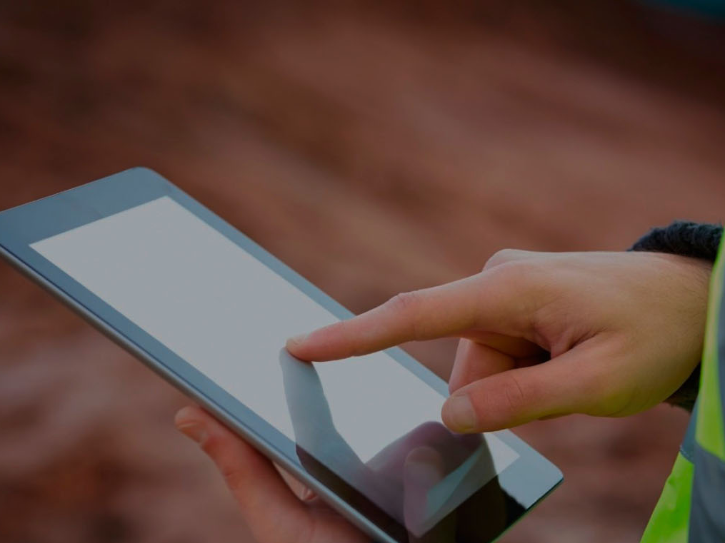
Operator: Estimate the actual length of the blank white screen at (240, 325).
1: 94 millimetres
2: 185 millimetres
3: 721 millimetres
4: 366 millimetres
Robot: 2
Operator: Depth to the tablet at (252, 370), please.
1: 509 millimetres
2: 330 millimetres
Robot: 1
